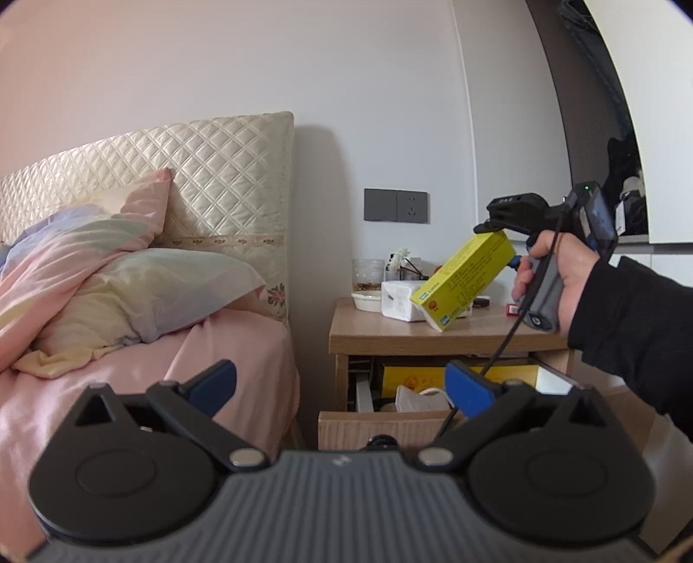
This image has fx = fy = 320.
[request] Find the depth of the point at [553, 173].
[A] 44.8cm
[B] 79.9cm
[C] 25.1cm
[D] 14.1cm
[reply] B
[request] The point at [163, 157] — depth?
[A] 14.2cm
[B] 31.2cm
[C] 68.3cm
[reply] C
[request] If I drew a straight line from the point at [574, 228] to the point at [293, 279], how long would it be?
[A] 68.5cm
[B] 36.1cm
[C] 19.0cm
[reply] A
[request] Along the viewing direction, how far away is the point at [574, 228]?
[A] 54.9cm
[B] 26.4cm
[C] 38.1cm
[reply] B
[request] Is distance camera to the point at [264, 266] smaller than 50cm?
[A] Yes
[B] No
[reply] B
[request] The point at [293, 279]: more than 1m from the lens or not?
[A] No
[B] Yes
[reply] A
